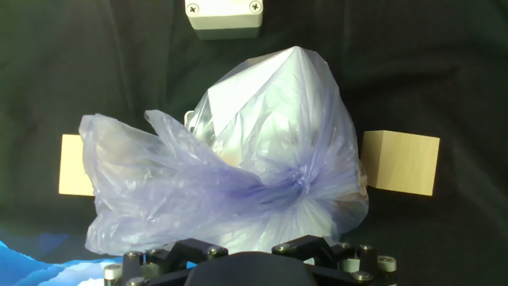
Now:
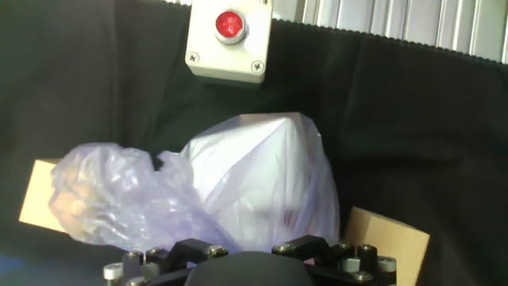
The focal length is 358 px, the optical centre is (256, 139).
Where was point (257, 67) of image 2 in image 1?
[255, 7]
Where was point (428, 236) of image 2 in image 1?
[438, 140]
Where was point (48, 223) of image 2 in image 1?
[85, 191]
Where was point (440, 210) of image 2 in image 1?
[445, 119]
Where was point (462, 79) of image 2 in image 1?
out of view
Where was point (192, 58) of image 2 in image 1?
[192, 9]
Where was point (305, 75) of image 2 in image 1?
[299, 14]
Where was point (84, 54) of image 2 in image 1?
[85, 31]
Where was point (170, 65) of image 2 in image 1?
[169, 28]
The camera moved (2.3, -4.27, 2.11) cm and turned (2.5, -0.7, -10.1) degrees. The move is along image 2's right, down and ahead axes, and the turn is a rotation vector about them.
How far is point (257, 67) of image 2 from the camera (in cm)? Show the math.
Same point in image 1: (255, 7)
Lens distortion: small
Corrected for the turn = (255, 7) rotated by (-2.5, 0.7, 10.1) degrees = (281, 27)
Parallax in y = 27 − 67 = -40 px
Pixels from centre = 27 − 139 = -112 px
Depth = (focal length × move down − pixels from centre × move ahead) / parallax = (358 × (-4.27) − (-112) × 2.11) / (-40) = (-1528.66 − (-236.32)) / (-40) = -1292.34 / (-40) = 32.3 cm
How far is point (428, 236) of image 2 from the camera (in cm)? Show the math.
Same point in image 1: (438, 140)
Lens distortion: small
Corrected for the turn = (438, 140) rotated by (-2.5, 0.7, 10.1) degrees = (440, 188)
Parallax in y = 188 − 236 = -48 px
Pixels from centre = 188 − 139 = 49 px
Depth = (focal length × move down − pixels from centre × move ahead) / parallax = (358 × (-4.27) − 49 × 2.11) / (-48) = (-1528.66 − 103.39) / (-48) = -1632.05 / (-48) = 34.0 cm
